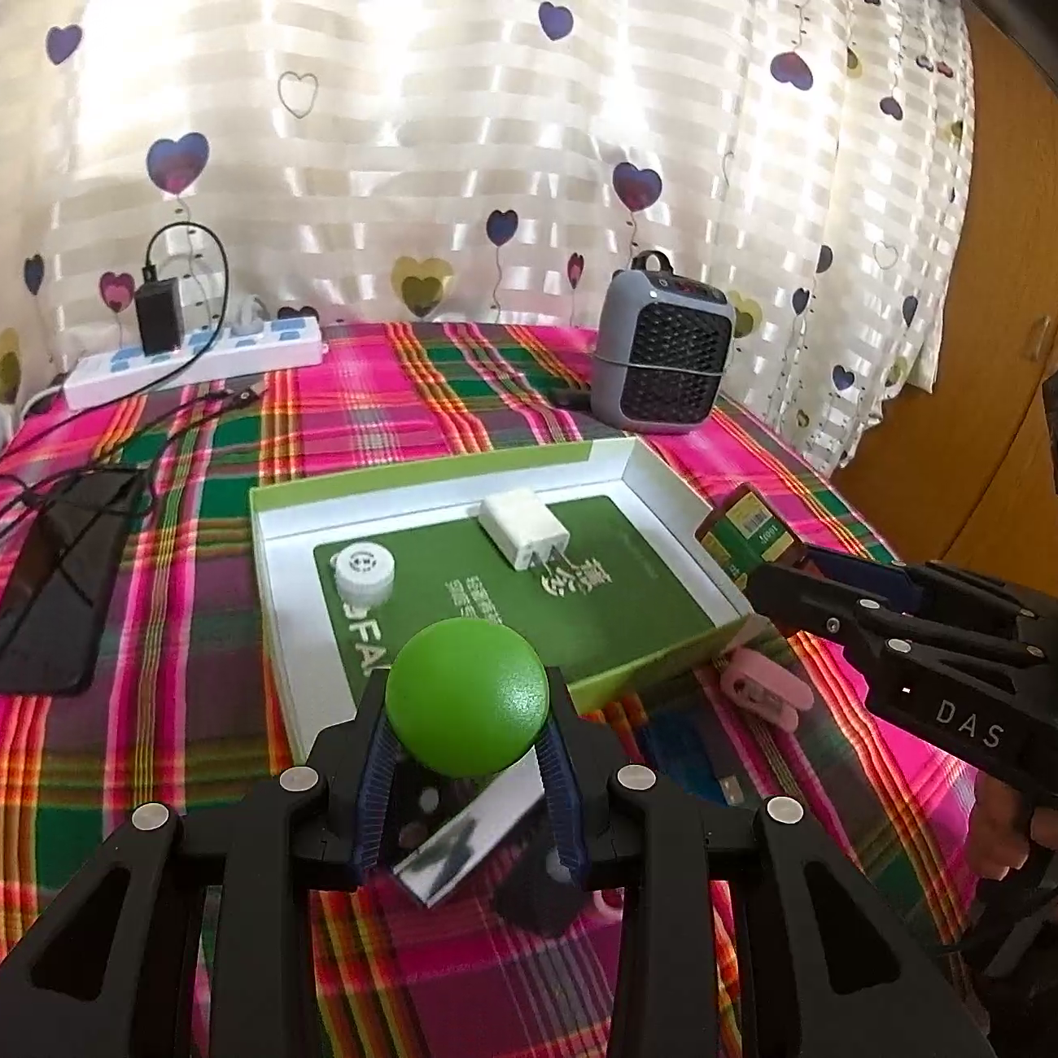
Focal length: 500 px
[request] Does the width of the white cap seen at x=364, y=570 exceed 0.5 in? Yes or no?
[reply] Yes
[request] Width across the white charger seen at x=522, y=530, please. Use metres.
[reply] The white charger seen at x=522, y=530: about 0.046 m.
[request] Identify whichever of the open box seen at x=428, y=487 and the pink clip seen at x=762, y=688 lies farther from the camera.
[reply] The open box is the more distant one.
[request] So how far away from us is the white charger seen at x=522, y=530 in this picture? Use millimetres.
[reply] Looks like 250 mm.
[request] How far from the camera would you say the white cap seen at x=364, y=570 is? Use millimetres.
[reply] Depth: 222 mm.
